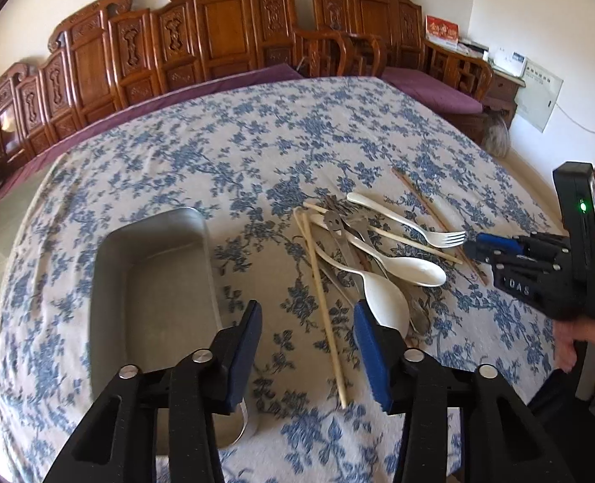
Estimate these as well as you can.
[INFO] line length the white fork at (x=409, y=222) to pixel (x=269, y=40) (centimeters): 122.5
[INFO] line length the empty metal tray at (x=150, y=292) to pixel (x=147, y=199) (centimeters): 15.9
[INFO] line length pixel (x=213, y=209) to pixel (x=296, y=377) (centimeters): 21.7
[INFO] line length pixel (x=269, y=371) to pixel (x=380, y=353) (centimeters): 14.0
